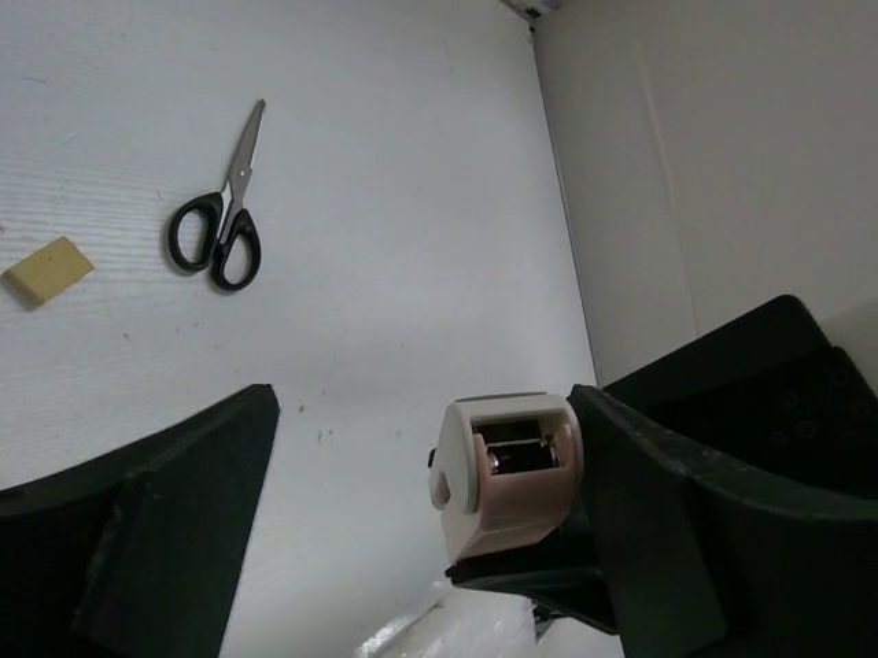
For my lab report, what is the width of the tan eraser at (45, 267)?
Options: 0.048 m | 0.011 m | 0.023 m
0.023 m
Depth of the tan eraser at (45, 267) from the viewer?
Options: 0.273 m | 0.168 m
0.273 m
